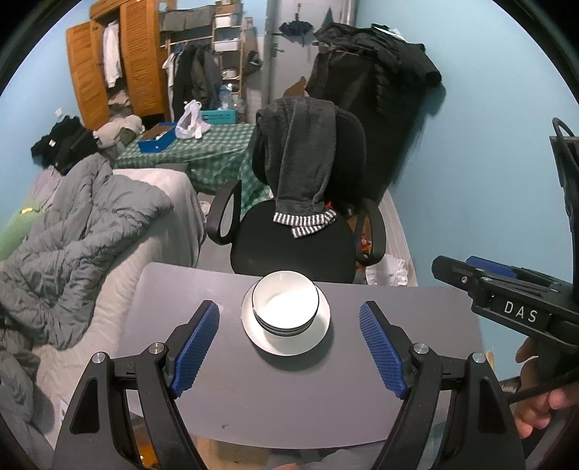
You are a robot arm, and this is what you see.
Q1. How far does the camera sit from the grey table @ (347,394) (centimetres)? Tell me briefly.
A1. 35.6 cm, roughly.

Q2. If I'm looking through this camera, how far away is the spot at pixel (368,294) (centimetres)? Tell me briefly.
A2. I'd estimate 49.0 cm.

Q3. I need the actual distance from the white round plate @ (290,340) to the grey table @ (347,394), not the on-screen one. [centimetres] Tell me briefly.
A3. Straight line: 17.4 cm.

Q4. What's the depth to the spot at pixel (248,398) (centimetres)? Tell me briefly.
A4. About 34.2 cm.

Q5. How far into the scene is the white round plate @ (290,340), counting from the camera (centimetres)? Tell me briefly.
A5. It's about 36.2 cm away.

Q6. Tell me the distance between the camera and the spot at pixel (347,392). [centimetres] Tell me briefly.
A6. Estimated at 35.9 cm.

